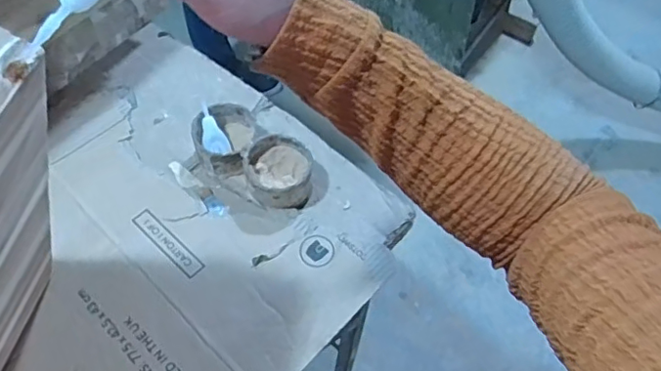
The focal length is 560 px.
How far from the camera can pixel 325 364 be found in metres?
1.394

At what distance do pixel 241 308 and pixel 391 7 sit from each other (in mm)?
1376

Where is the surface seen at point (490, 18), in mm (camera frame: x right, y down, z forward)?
(544, -571, 1892)

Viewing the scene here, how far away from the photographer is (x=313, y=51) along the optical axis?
28.9 cm

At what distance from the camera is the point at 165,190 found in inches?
27.17

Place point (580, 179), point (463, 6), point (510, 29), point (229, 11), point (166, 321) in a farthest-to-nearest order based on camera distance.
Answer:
1. point (510, 29)
2. point (463, 6)
3. point (166, 321)
4. point (580, 179)
5. point (229, 11)

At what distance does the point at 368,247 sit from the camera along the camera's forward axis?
658 millimetres

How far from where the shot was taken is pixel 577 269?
0.951 ft

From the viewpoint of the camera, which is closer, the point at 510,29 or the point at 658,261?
the point at 658,261

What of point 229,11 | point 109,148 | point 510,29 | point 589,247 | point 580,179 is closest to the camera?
point 229,11

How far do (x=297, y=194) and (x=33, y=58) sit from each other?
0.388 m

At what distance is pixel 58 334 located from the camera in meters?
0.593

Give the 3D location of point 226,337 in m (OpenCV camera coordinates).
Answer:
(-0.112, 0.163, 0.595)

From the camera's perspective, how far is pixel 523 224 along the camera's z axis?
0.334m

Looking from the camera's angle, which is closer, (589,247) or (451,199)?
(589,247)

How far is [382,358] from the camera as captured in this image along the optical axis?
140.7 centimetres

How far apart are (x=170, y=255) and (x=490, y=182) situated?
0.430m

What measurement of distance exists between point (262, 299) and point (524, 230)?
1.174 feet

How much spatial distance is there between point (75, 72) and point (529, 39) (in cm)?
165.1

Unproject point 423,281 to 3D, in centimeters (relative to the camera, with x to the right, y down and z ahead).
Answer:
(25.4, 26.1, 150.9)

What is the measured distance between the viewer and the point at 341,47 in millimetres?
289

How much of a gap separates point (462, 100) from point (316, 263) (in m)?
0.363

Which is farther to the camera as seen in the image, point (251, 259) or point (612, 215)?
point (251, 259)
